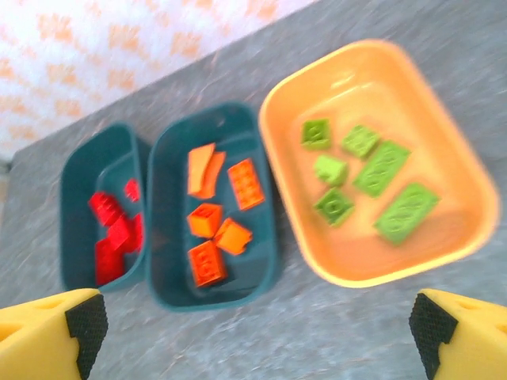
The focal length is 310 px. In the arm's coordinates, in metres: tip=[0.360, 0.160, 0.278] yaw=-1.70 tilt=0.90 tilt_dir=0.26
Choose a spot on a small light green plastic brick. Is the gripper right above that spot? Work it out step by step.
Small light green plastic brick: at (407, 211)
Spot straight below the gripper: (370, 303)
Offset right in the picture ≈ 0.049 m
Offset up in the picture ≈ 0.086 m
Picture right, in the arm's axes = (cos(yaw), sin(yaw)) = (cos(-1.70), sin(-1.70)) = (-0.129, -0.992)
Picture up, in the arm's axes = (-sin(yaw), cos(yaw)) = (0.992, -0.129)
Move = offset right · picture right + offset up · picture up = 0.049 · (-0.129, -0.992) + 0.086 · (0.992, -0.129) = (0.079, -0.060) m
New position = tip + move = (0.360, 0.160) + (0.079, -0.060) = (0.439, 0.100) m
Distance to move = √(0.079² + (-0.060)²) = 0.099 m
Lined up (within 0.02 m)? 0.099 ≥ 0.02, so no
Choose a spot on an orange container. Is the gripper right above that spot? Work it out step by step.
Orange container: at (367, 83)
Spot straight below the gripper: (370, 303)
Offset right in the picture ≈ 0.031 m
Offset up in the picture ≈ 0.251 m
Picture right, in the arm's axes = (cos(yaw), sin(yaw)) = (cos(-1.70), sin(-1.70)) = (-0.129, -0.992)
Picture up, in the arm's axes = (-sin(yaw), cos(yaw)) = (0.992, -0.129)
Move = offset right · picture right + offset up · picture up = 0.031 · (-0.129, -0.992) + 0.251 · (0.992, -0.129) = (0.245, -0.063) m
New position = tip + move = (0.360, 0.160) + (0.245, -0.063) = (0.605, 0.097) m
Distance to move = √(0.245² + (-0.063)²) = 0.253 m
Lined up (within 0.02 m)? 0.253 ≥ 0.02, so no
